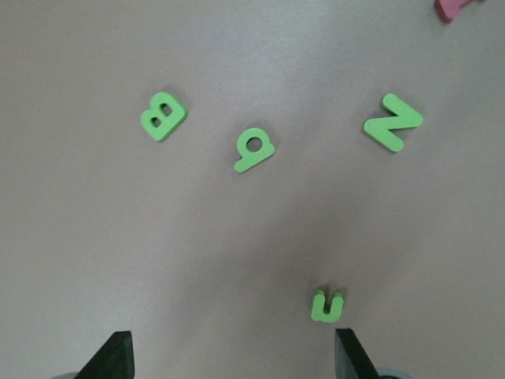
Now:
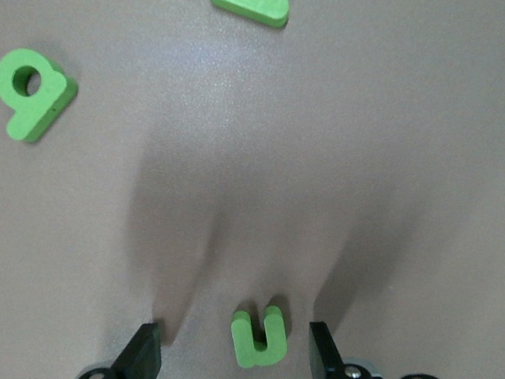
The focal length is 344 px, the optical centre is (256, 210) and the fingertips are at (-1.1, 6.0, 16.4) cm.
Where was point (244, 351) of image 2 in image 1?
[316, 311]
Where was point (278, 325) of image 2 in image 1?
[339, 303]
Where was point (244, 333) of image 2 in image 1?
[319, 302]
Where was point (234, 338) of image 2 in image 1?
[313, 303]
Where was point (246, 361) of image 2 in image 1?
[316, 317]
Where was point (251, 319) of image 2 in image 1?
[324, 296]
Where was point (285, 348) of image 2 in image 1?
[339, 316]
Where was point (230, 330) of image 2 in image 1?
[311, 298]
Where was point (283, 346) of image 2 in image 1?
[339, 313]
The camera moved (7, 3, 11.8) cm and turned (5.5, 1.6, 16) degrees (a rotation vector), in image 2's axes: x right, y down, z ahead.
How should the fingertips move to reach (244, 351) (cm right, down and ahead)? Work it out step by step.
In image 1: (316, 311)
Lens distortion: small
Without the rotation = (316, 311) rotated by (-5.5, -1.6, -16) degrees = (339, 327)
Parallax in x = 339 - 244 = 95 px
Pixels from centre = 339 - 256 = 83 px
Depth = (focal length * move right - pixels from centre * move ahead) / parallax = (344 * 7 - 83 * 11.8) / 95 = (2408 - 979.4) / 95 = 1428.6 / 95 = 15.0 cm
Right of the camera = (x - centre x) * depth / focal length = (244 - 256) * 15.0 / 344 = -0.5 cm
Down from the camera = (y - centre y) * depth / focal length = (351 - 210) * 15.0 / 344 = 6.1 cm
From the fingertips = (right, down, depth) - fingertips = (-0.5, 6.1, 15.0) - (-1.1, 6.0, 16.4) = (0.6, 0.1, -1.4) cm
Is that point where the fingertips would close? yes
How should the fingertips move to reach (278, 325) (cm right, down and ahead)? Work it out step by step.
In image 1: (339, 303)
Lens distortion: small
Without the rotation = (339, 303) rotated by (-5.5, -1.6, -16) degrees = (359, 312)
Parallax in x = 359 - 278 = 81 px
Pixels from centre = 359 - 256 = 103 px
Depth = (focal length * move right - pixels from centre * move ahead) / parallax = (344 * 7 - 103 * 11.8) / 81 = (2408 - 1215.4) / 81 = 1192.6 / 81 = 14.7 cm
Right of the camera = (x - centre x) * depth / focal length = (278 - 256) * 14.7 / 344 = 0.9 cm
Down from the camera = (y - centre y) * depth / focal length = (325 - 210) * 14.7 / 344 = 4.9 cm
From the fingertips = (right, down, depth) - fingertips = (0.9, 4.9, 14.7) - (-1.1, 6.0, 16.4) = (2.0, -1.1, -1.7) cm
Is that point where the fingertips would close? maybe
